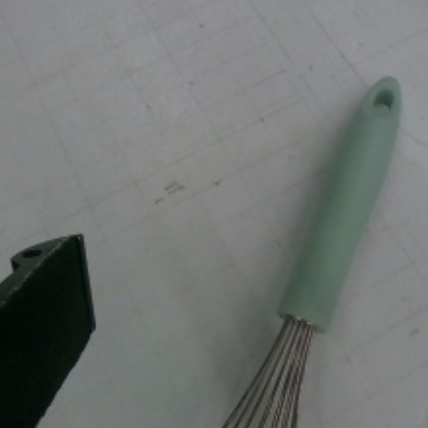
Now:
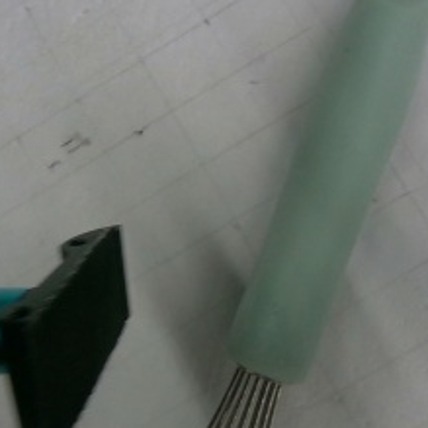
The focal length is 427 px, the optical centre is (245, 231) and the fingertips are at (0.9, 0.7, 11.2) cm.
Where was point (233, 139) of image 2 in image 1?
[277, 190]
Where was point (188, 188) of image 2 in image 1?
[248, 219]
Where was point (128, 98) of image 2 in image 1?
[210, 162]
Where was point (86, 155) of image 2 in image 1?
[181, 195]
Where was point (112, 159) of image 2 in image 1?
[198, 199]
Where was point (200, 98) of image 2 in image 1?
[257, 164]
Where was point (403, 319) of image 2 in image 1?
[387, 307]
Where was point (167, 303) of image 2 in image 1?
[230, 293]
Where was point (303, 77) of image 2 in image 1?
[322, 155]
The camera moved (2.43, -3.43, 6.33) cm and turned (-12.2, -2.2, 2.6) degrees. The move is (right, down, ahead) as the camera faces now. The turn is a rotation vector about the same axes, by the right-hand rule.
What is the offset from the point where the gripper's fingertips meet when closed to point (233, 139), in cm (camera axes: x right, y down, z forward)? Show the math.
Same point in image 1: (277, 190)
Lens distortion: small
With the camera's turn undone = (277, 190) rotated by (12.2, 2.2, -2.6) degrees = (291, 93)
Disparity in x = 291 - 233 = 58 px
Pixels from centre = 291 - 245 = 46 px
Depth = (focal length * move right - pixels from centre * move ahead) / disparity = (427 * 2.43 - 46 * 6.33) / 58 = (1037.61 - 291.18) / 58 = 746.43 / 58 = 12.9 cm
Right of the camera = (x - centre x) * depth / focal length = (233 - 245) * 12.9 / 427 = -0.4 cm
Down from the camera = (y - centre y) * depth / focal length = (139 - 231) * 12.9 / 427 = -2.8 cm
From the fingertips = (right, down, depth) - fingertips = (-0.4, -2.8, 12.9) - (0.9, 0.7, 11.2) = (-1.3, -3.5, 1.7) cm
Is that point where the fingertips would close? no
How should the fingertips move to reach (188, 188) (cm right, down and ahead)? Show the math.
Same point in image 1: (248, 219)
Lens distortion: small
With the camera's turn undone = (248, 219) rotated by (12.2, 2.2, -2.6) degrees = (262, 125)
Disparity in x = 262 - 188 = 74 px
Pixels from centre = 262 - 245 = 17 px
Depth = (focal length * move right - pixels from centre * move ahead) / disparity = (427 * 2.43 - 17 * 6.33) / 74 = (1037.61 - 107.61) / 74 = 930 / 74 = 12.6 cm
Right of the camera = (x - centre x) * depth / focal length = (188 - 245) * 12.6 / 427 = -1.7 cm
Down from the camera = (y - centre y) * depth / focal length = (188 - 231) * 12.6 / 427 = -1.3 cm
From the fingertips = (right, down, depth) - fingertips = (-1.7, -1.3, 12.6) - (0.9, 0.7, 11.2) = (-2.6, -2.0, 1.4) cm
Is that point where the fingertips would close? no
